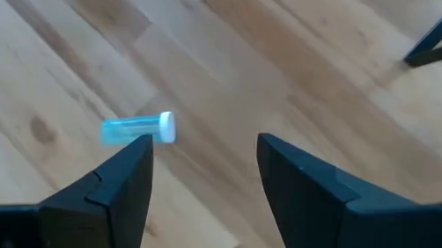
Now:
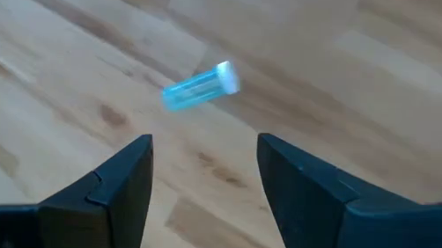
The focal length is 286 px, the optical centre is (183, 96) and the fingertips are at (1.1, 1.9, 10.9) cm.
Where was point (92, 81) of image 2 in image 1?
[32, 90]
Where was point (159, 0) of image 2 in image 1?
[126, 36]
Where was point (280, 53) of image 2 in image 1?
[218, 118]
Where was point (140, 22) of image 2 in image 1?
[100, 49]
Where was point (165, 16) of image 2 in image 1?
[125, 52]
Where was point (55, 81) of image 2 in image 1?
out of view
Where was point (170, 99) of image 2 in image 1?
[107, 132]
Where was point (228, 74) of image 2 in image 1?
[168, 124]
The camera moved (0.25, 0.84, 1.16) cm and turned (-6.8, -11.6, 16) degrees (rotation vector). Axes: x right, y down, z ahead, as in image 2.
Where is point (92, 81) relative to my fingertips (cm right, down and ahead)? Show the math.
In image 1: (32, 90)
Lens distortion: small
With the camera's turn undone = (32, 90) rotated by (6.8, 11.6, -16) degrees = (98, 89)
Parallax in y = 89 - 81 = 8 px, too small to triangulate
Depth by eye ~ 29.4 cm
Right of the camera = (x - centre x) * depth / focal length = (92 - 183) * 29.4 / 286 = -9.4 cm
Down from the camera = (y - centre y) * depth / focal length = (81 - 96) * 29.4 / 286 = -1.5 cm
From the fingertips = (right, down, depth) - fingertips = (-9.4, -1.5, 29.4) - (1.1, 1.9, 10.9) = (-10.5, -3.4, 18.5) cm
Between the fingers? no
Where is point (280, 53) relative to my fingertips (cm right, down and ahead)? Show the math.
In image 1: (218, 118)
Lens distortion: small
With the camera's turn undone = (218, 118) rotated by (6.8, 11.6, -16) degrees = (279, 65)
Parallax in y = 65 - 53 = 12 px
Pixels from centre = 65 - 96 = -31 px
Depth = (focal length * move down - pixels from centre * move ahead) / parallax = (286 * 0.84 - (-31) * 1.16) / 12 = (240.24 - (-35.96)) / 12 = 276.2 / 12 = 23.0 cm
Right of the camera = (x - centre x) * depth / focal length = (280 - 183) * 23.0 / 286 = 7.8 cm
Down from the camera = (y - centre y) * depth / focal length = (53 - 96) * 23.0 / 286 = -3.5 cm
From the fingertips = (right, down, depth) - fingertips = (7.8, -3.5, 23.0) - (1.1, 1.9, 10.9) = (6.7, -5.4, 12.1) cm
Between the fingers? no
